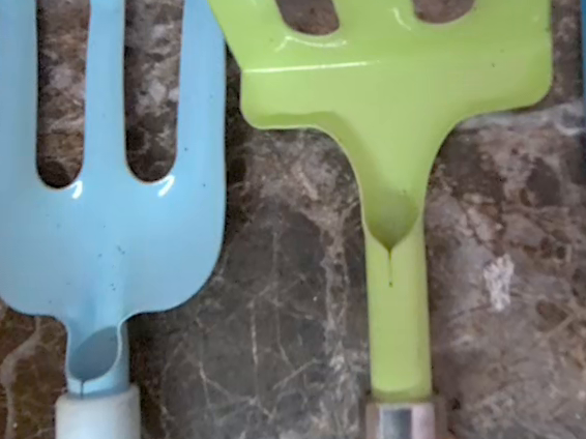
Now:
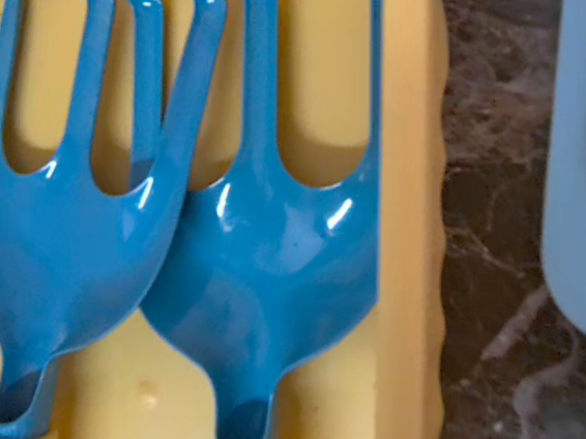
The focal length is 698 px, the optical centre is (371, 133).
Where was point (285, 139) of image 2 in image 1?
out of view
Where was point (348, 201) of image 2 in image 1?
out of view
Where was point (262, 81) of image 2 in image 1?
out of view
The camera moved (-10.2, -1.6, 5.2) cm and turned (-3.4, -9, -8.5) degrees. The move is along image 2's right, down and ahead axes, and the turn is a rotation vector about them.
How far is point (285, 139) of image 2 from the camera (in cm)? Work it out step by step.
In image 1: out of view, so can't triangulate
Depth by eye ≈ 15.2 cm
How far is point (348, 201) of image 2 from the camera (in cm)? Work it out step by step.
In image 1: out of view, so can't triangulate
Depth by eye ≈ 13.7 cm
